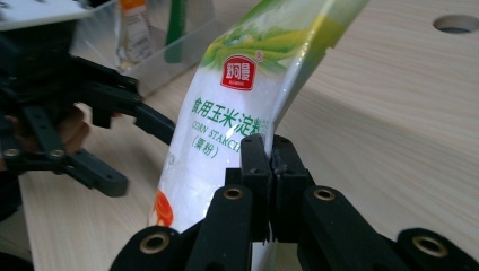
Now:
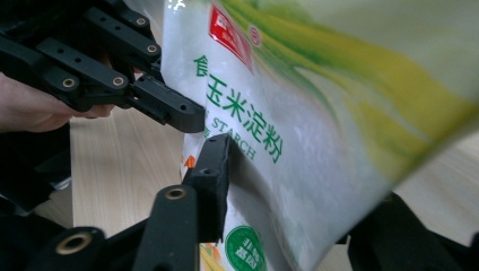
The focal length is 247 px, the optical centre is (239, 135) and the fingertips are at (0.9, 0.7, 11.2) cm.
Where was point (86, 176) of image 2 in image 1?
[42, 205]
